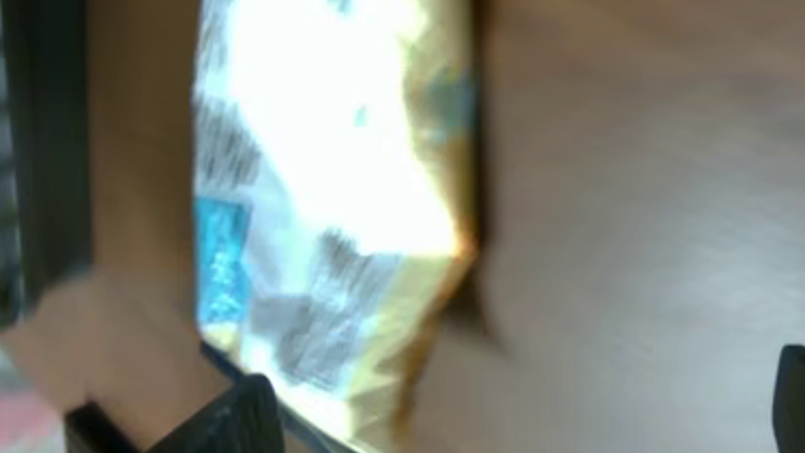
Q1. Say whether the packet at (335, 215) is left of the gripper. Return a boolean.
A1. True

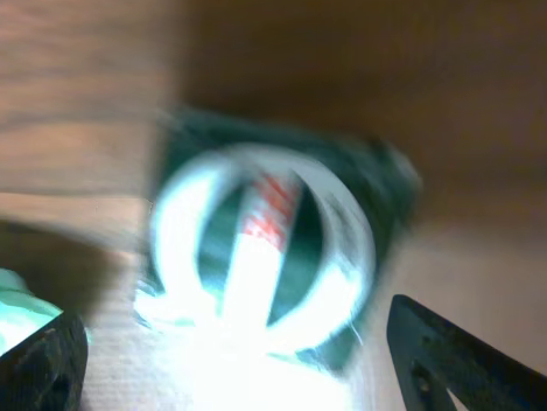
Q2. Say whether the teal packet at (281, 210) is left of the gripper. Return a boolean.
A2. False

